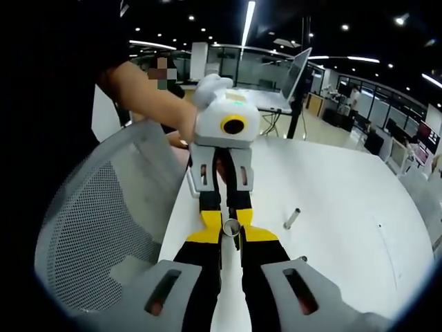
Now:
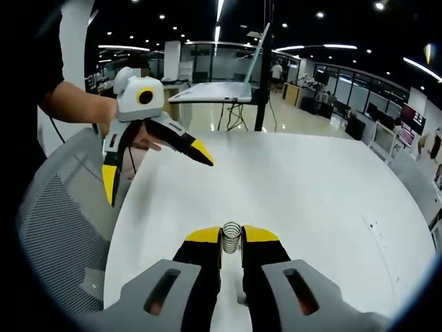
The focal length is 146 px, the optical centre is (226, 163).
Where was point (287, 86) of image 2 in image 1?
[311, 96]
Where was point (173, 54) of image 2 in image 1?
[200, 55]
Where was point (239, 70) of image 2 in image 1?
[265, 77]
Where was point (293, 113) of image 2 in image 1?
[315, 124]
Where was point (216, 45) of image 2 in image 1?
[242, 49]
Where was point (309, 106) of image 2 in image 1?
[331, 117]
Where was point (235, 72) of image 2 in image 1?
[261, 79]
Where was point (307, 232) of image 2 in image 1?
[332, 223]
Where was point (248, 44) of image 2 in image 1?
[275, 51]
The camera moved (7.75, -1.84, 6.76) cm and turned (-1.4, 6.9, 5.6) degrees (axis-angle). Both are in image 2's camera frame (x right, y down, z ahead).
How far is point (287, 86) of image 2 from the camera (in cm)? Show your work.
Match in image 1: (311, 96)
Lens distortion: too large to triangulate
Estimated depth ≈ 417.6 cm
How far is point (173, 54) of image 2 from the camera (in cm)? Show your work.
Match in image 1: (200, 55)
Lens distortion: too large to triangulate
Estimated depth ≈ 402.5 cm
